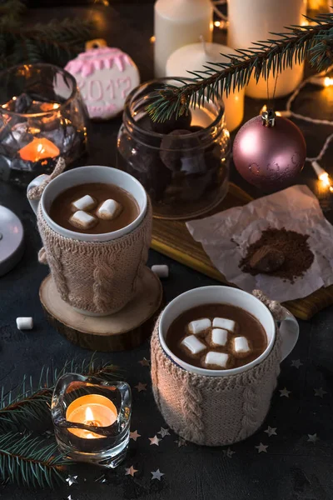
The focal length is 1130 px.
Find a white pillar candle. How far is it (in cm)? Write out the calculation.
Pixel: (196, 63)
Endpoints: (184, 47), (242, 118)
Size in the image = sqrt((242 - 184)^2 + (118 - 47)^2) = 92 px
Actual size: about 8.8 cm
Depth = focal length * actual size / size in the image = 1130 * 8.8 / 92 = 108.1 cm
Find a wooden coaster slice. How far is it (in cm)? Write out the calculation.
Pixel: (106, 326)
Endpoints: (48, 319), (156, 314)
Size in the image = sqrt((156 - 48)^2 + (319 - 314)^2) = 108 px
Actual size: about 8.7 cm
Depth = focal length * actual size / size in the image = 1130 * 8.7 / 108 = 91.0 cm
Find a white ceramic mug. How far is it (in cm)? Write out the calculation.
Pixel: (109, 262)
Endpoints: (82, 167), (104, 314)
Size in the image = sqrt((104 - 82)^2 + (314 - 167)^2) = 149 px
Actual size: about 11.4 cm
Depth = focal length * actual size / size in the image = 1130 * 11.4 / 149 = 86.5 cm
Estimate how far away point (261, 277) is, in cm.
94.9
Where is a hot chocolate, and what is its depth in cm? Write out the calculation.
Pixel: (216, 337)
Endpoints: (166, 335), (266, 338)
Size in the image = sqrt((266 - 166)^2 + (338 - 335)^2) = 100 px
Actual size: about 7.2 cm
Depth = focal length * actual size / size in the image = 1130 * 7.2 / 100 = 81.4 cm
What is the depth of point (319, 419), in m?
0.863
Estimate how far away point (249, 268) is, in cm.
95.4
